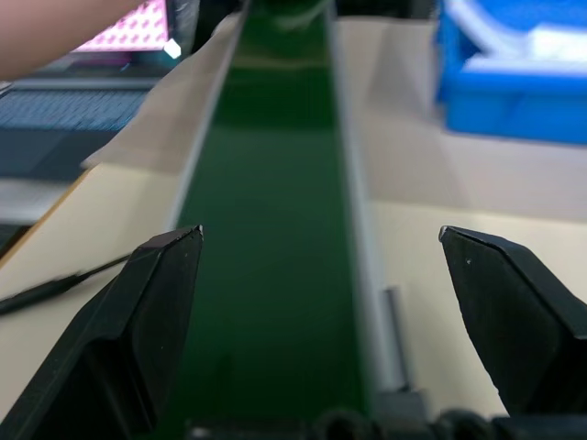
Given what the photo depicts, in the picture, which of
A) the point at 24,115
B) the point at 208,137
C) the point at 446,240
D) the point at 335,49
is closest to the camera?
the point at 446,240

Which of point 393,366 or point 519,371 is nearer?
point 519,371

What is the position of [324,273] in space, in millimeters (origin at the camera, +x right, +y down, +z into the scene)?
(13, 21, 146)

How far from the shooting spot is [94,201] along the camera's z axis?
0.294m

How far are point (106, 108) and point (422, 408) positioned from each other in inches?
22.68

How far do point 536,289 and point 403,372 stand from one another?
0.062 metres

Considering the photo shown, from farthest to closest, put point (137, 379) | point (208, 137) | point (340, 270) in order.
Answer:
point (208, 137) → point (340, 270) → point (137, 379)

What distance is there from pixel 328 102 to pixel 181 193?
0.114 m

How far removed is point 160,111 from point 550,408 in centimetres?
40.1

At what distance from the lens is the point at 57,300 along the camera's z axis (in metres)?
0.227

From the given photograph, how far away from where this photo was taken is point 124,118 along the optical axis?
1.677 feet

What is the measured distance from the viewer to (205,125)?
23.2 cm

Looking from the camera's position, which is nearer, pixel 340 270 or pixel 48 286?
pixel 340 270

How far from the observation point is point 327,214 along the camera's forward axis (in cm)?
16.7

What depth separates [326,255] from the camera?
151mm

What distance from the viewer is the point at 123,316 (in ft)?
0.202

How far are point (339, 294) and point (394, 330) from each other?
0.078ft

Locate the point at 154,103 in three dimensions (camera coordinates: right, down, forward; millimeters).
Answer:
(-151, -130, 399)

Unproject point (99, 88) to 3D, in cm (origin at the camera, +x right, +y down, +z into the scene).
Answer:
(-30.4, -21.0, 57.0)

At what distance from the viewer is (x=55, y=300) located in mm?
227

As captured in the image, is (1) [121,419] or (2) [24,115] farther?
(2) [24,115]

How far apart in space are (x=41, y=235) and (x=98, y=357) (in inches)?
10.25

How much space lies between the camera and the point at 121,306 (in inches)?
2.50
